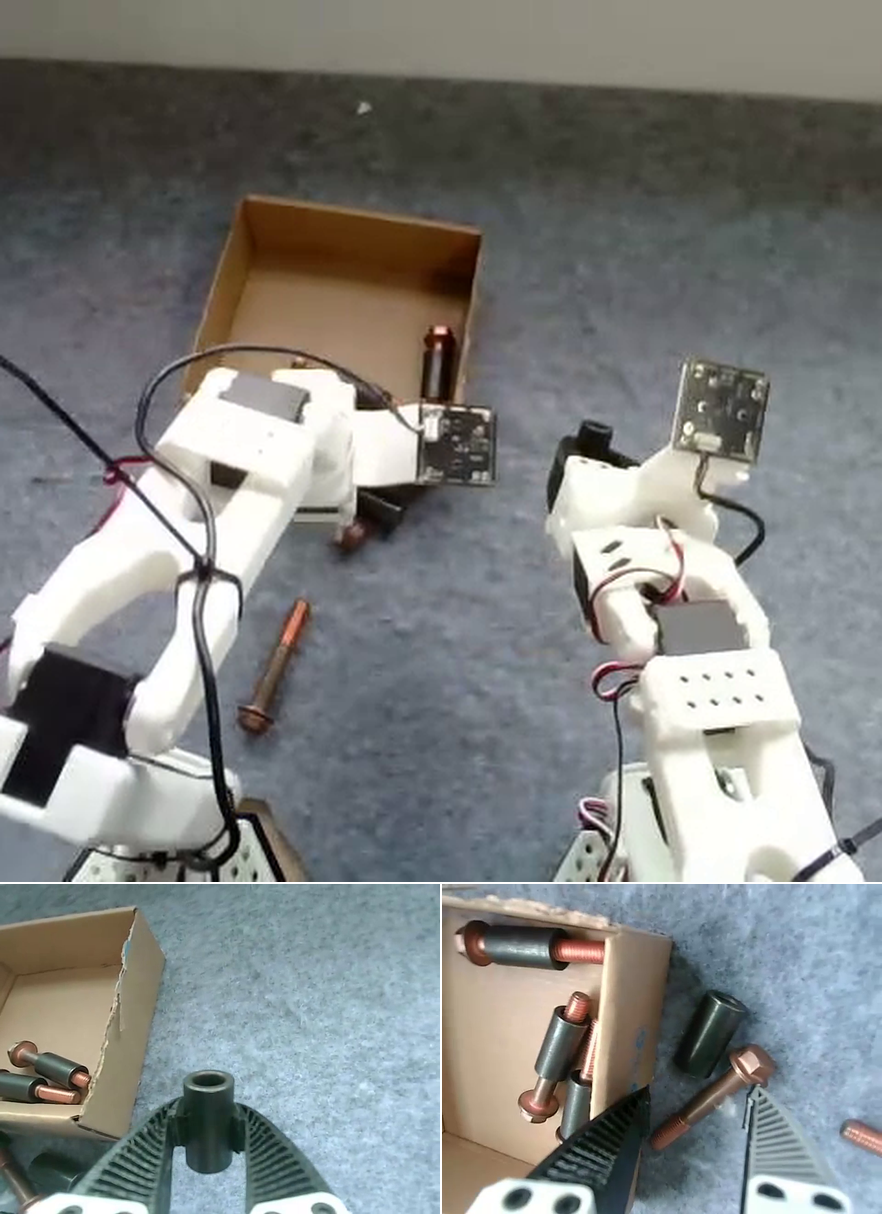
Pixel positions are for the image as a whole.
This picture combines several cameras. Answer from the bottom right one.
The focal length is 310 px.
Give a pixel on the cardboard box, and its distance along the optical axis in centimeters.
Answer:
(628, 1021), 10.2 centimeters

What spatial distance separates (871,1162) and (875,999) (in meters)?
0.071

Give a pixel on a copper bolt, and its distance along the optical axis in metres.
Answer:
(707,1100), 0.138 metres

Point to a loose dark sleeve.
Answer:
(708, 1032)

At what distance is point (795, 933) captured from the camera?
116 millimetres

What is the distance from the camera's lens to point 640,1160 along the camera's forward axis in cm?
17.4

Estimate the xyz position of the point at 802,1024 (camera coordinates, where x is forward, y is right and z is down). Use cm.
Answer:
(12.5, 5.6, -1.0)

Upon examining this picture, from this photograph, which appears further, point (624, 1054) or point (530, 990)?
point (530, 990)

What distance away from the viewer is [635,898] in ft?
0.426

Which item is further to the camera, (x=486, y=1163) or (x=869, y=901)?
(x=486, y=1163)

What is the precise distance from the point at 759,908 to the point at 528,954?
0.317 ft

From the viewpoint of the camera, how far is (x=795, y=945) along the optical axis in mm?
117

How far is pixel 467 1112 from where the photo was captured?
0.669 feet

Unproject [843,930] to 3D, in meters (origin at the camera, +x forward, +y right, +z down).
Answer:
(0.110, 0.065, -0.042)

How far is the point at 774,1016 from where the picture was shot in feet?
0.418

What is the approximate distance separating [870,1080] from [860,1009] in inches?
1.17

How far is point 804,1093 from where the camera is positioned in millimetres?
134

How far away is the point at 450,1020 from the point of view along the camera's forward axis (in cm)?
18.3

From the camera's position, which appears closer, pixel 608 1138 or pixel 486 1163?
pixel 608 1138

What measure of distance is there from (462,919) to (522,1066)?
3.24 inches
